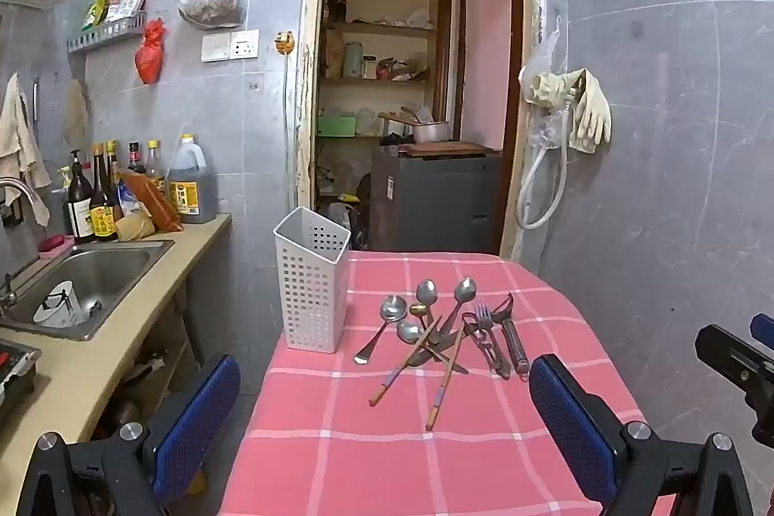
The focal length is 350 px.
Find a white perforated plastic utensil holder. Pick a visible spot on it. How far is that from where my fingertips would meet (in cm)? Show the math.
Where the fingertips would meet: at (384, 348), depth ≈ 13.1 cm
White perforated plastic utensil holder: at (314, 281), depth ≈ 41.6 cm
Forward = object depth - fingertip depth = 41.6 - 13.1 = 28.5 cm
Right of the fingertips ≈ -8.6 cm
Down from the fingertips ≈ -0.5 cm
Total distance = sqrt(forward^2 + right^2 + down^2) = sqrt(28.5^2 + (-8.6)^2 + (-0.5)^2) = 29.8 cm
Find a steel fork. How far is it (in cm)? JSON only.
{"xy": [484, 316], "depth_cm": 55.2}
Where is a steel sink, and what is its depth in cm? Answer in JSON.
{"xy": [89, 281], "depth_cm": 68.3}
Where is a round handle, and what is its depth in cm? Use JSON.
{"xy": [514, 343], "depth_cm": 46.2}
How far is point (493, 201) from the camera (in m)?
1.54
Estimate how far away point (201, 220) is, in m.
0.88
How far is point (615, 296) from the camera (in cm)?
82.4
